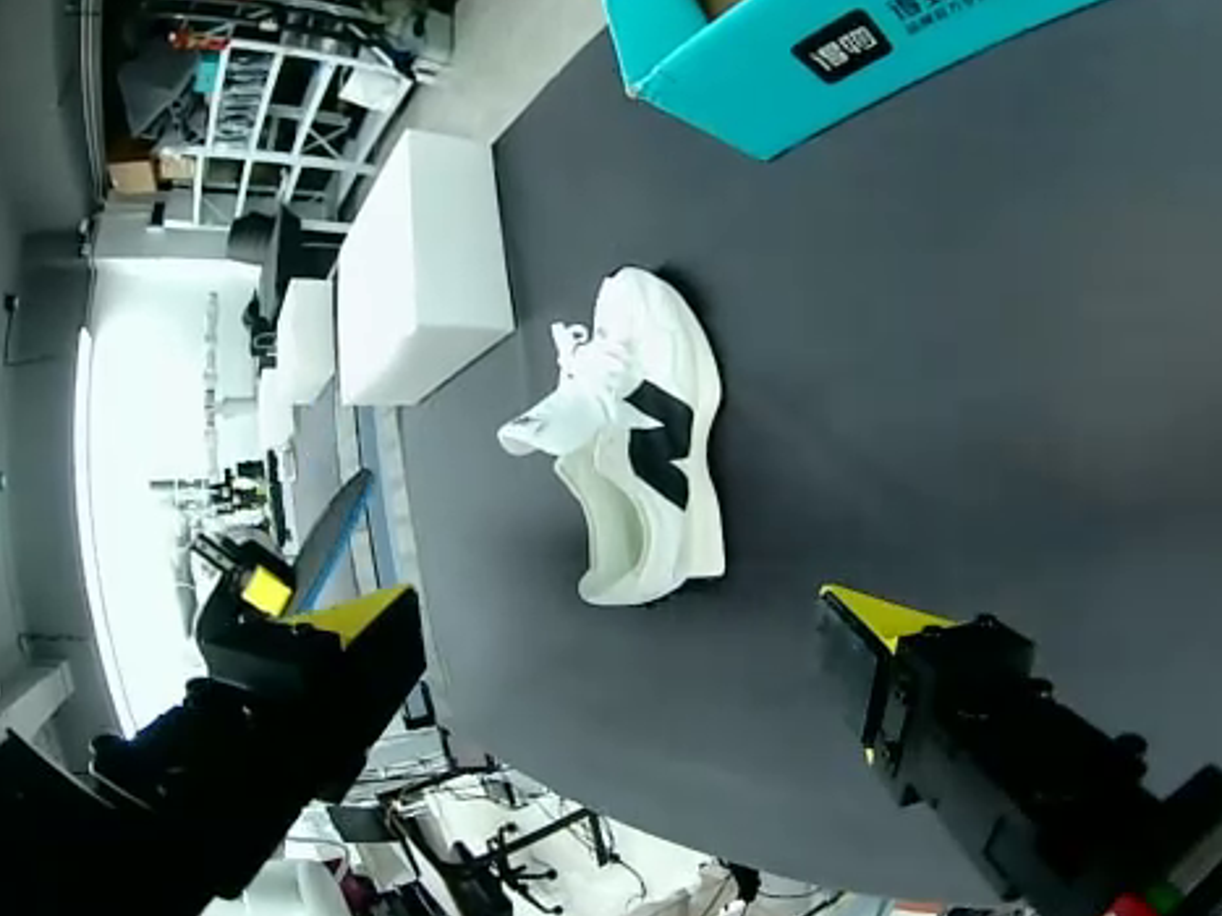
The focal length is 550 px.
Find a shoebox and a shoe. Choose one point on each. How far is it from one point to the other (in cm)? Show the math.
Shoebox: pixel (728, 58), depth: about 29.1 cm
Shoe: pixel (624, 420), depth: about 43.0 cm
Gap across the image: about 23.7 cm
Depth gap = 43.0 - 29.1 = 13.9 cm
Distance = sqrt(gap across the image^2 + depth gap^2) = sqrt(23.7^2 + 13.9^2) = 27.5 cm
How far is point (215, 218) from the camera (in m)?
3.731
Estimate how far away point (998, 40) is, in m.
0.256
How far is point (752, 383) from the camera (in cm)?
43.9
